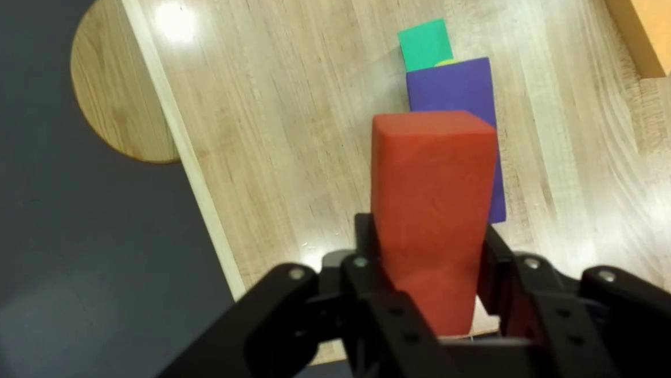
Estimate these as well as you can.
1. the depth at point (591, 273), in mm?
about 118 mm
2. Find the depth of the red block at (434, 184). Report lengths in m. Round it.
about 0.13 m
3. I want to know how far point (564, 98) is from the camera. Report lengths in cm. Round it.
about 39 cm
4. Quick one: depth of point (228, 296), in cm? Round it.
about 167 cm
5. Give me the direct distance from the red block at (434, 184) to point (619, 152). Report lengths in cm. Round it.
about 35 cm
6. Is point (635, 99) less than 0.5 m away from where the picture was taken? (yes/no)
yes
